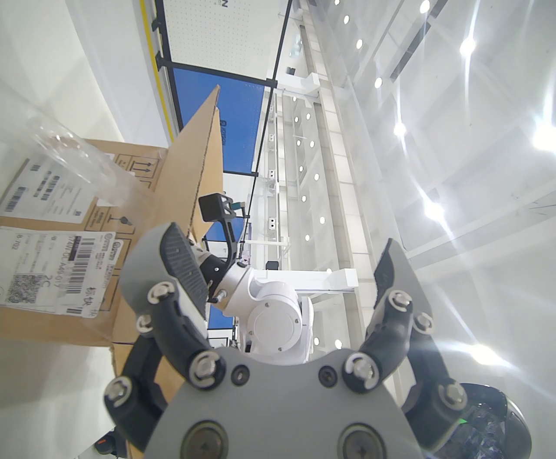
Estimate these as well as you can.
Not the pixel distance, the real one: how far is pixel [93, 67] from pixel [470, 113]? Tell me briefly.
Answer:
roughly 16.9 ft
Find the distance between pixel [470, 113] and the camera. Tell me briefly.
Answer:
That's 11.4 ft.
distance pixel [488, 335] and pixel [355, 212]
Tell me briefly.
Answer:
Approximately 13.0 ft.
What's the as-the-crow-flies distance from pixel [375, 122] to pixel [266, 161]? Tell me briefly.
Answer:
That's roughly 13.1 ft.
